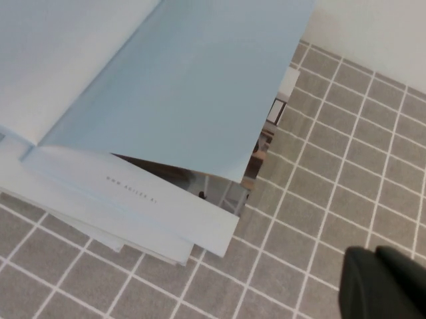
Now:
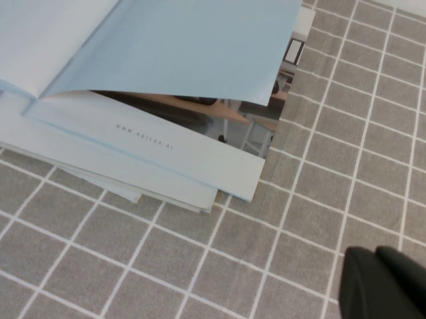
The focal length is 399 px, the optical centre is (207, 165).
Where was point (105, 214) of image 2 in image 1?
[89, 263]
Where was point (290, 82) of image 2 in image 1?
[269, 141]
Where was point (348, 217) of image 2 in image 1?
[309, 277]
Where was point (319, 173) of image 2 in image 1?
[287, 233]
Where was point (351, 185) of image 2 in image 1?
[315, 246]
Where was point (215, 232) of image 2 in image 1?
[188, 285]
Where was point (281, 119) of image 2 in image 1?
[258, 177]
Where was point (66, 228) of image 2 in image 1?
[52, 274]
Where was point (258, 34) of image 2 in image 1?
[241, 110]
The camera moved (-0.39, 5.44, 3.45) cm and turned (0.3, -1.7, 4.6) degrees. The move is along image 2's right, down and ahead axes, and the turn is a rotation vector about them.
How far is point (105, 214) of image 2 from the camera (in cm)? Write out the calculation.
In image 1: (89, 263)
Lens distortion: small
With the camera's turn undone = (89, 263) rotated by (-0.3, 1.7, -4.6) degrees = (110, 273)
Shift in y = 273 - 214 = 59 px
Pixels from centre = 273 - 165 = 108 px
Depth = (focal length * move down - pixels from centre * move ahead) / shift = (399 * 5.44 - 108 * 3.45) / 59 = (2170.56 - 372.6) / 59 = 1797.96 / 59 = 30.5 cm
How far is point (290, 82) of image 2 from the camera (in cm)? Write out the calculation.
In image 1: (269, 141)
Lens distortion: small
With the camera's turn undone = (269, 141) rotated by (-0.3, 1.7, -4.6) degrees = (279, 138)
Shift in y = 138 - 82 = 56 px
Pixels from centre = 138 - 165 = -27 px
Depth = (focal length * move down - pixels from centre * move ahead) / shift = (399 * 5.44 - (-27) * 3.45) / 56 = (2170.56 - (-93.15)) / 56 = 2263.71 / 56 = 40.4 cm
